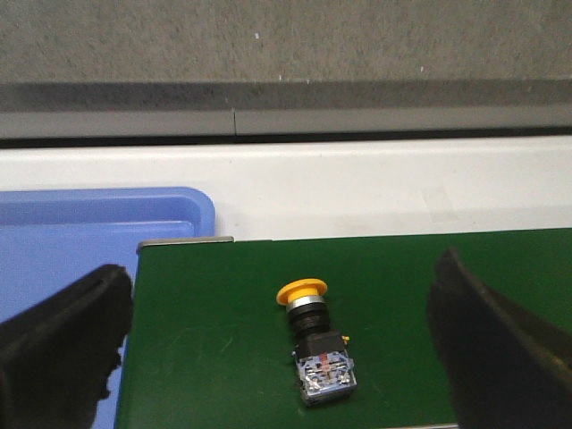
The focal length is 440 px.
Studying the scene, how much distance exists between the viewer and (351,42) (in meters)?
0.52

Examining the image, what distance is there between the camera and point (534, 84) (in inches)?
19.38

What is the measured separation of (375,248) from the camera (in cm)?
36.5

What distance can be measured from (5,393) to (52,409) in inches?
0.49

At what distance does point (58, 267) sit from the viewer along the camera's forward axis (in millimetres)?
413

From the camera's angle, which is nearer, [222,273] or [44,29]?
[222,273]

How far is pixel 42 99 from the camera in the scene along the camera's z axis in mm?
461

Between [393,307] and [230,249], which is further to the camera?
[230,249]

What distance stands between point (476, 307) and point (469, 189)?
1.487ft

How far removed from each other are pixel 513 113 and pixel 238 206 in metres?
0.34

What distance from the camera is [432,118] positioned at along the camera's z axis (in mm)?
518

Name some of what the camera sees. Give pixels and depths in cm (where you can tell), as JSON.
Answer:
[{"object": "green conveyor belt", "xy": [465, 259]}, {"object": "button", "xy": [315, 343], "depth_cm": 28.7}, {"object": "grey stone ledge", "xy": [286, 46], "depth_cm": 50.7}]

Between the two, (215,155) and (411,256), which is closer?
(411,256)

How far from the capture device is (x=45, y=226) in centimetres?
43.9

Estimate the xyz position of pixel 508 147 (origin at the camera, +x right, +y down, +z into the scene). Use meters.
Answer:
(0.275, -0.058, 0.547)

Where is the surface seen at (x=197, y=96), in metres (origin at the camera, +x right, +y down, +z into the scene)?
(-0.096, -0.106, 0.471)

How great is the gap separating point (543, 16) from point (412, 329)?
48.0 cm

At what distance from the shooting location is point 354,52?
0.51m
